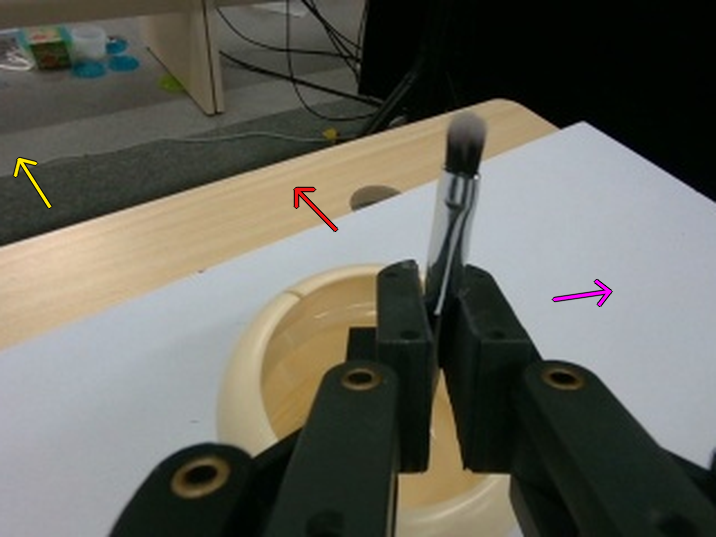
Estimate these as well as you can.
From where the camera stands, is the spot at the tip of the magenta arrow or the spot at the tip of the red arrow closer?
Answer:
spot at the tip of the magenta arrow
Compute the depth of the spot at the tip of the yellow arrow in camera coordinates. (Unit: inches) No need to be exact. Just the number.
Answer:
53
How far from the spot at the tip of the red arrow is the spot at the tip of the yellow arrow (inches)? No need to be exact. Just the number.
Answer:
51
